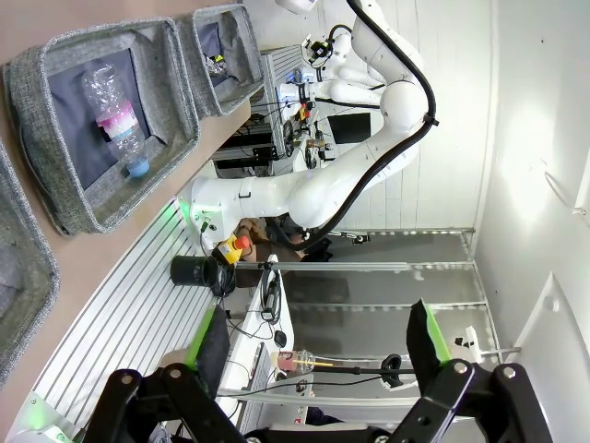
| Euclidean the pink label located at x=115, y=111–pixel x=420, y=269 | 11.9 feet |
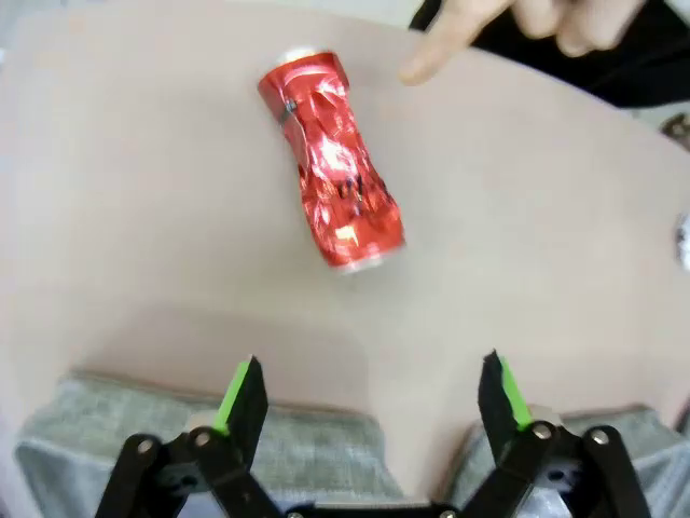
| Euclidean the red soda can located at x=333, y=202–pixel x=589, y=319 | 0.8 feet |
